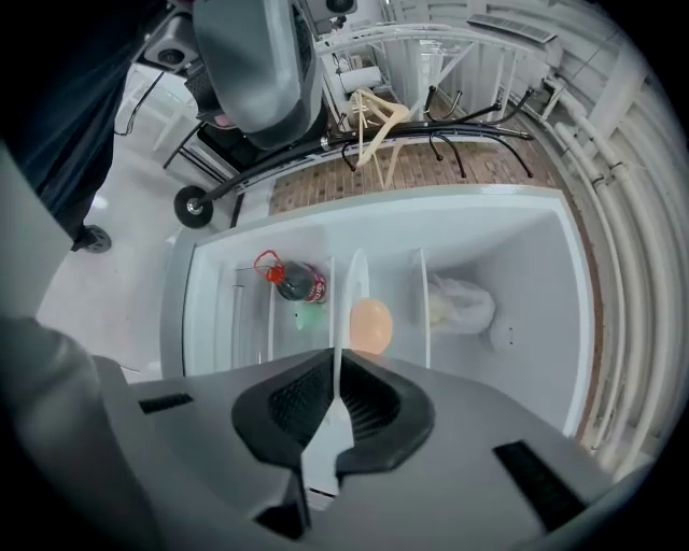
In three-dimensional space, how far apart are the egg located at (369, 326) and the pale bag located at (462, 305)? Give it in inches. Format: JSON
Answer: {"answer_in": 14.2}
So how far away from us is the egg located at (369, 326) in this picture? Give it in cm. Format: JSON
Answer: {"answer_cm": 13.3}
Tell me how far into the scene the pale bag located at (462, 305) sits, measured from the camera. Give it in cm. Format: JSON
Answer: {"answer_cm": 35.8}
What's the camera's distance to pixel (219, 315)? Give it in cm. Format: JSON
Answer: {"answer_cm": 37.8}
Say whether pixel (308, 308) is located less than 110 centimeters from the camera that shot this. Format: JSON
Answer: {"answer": true}
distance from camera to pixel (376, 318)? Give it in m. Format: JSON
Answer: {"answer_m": 0.135}
